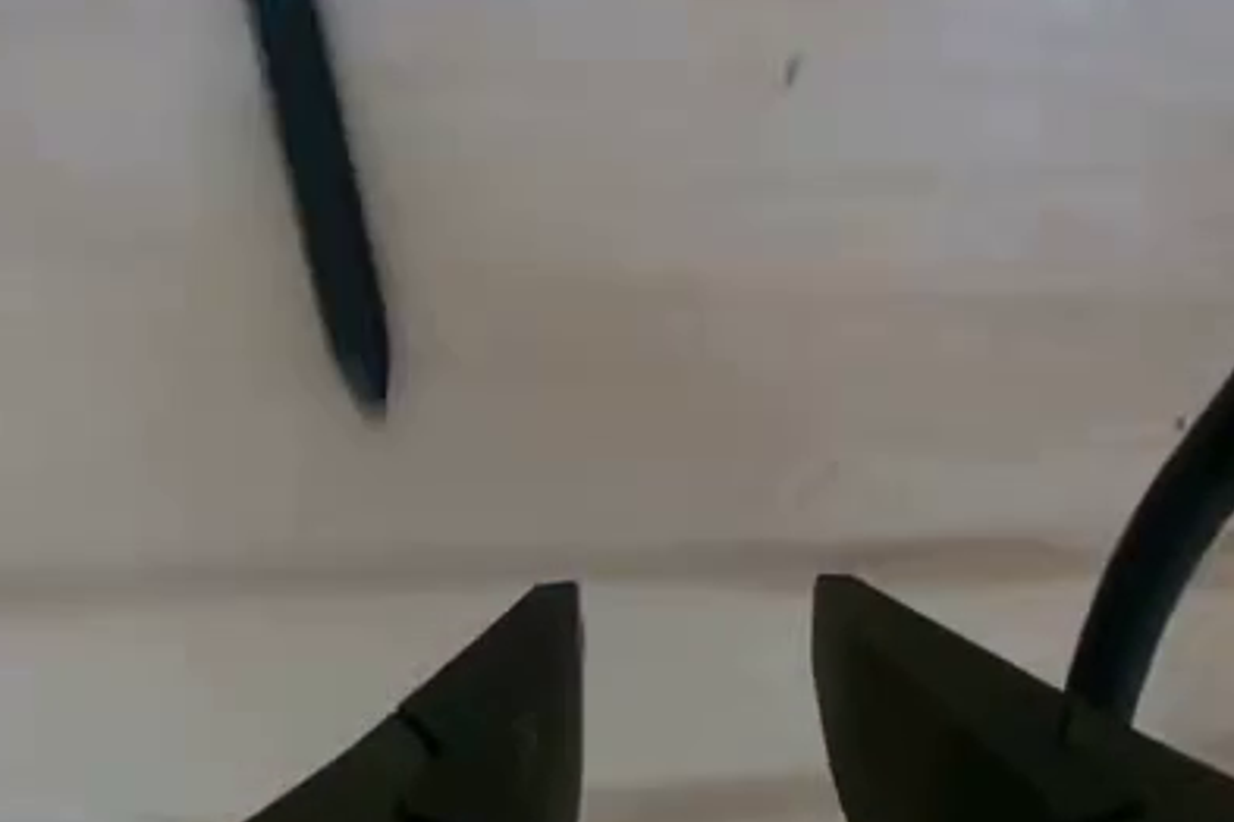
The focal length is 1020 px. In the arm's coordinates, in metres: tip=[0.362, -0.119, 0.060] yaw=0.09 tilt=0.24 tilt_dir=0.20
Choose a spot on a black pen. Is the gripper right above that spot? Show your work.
Black pen: at (309, 139)
Spot straight below the gripper: (560, 422)
Gap right in the image ≈ -0.037 m
Gap up in the image ≈ 0.047 m
Image right, in the arm's axes = (cos(yaw), sin(yaw)) = (cos(0.09), sin(0.09)) = (0.996, 0.090)
Image up, in the arm's axes = (-sin(yaw), cos(yaw)) = (-0.090, 0.996)
Move = gap right * image right + gap up * image up = -0.037 * (0.996, 0.090) + 0.047 * (-0.090, 0.996) = (-0.041, 0.043) m
Target = tip + move = (0.362, -0.119) + (-0.041, 0.043) = (0.321, -0.076) m
Length of the move = sqrt((-0.041)^2 + 0.043^2) = 0.059 m
Lined up (within 0.02 m)? 0.059 >= 0.02, so no
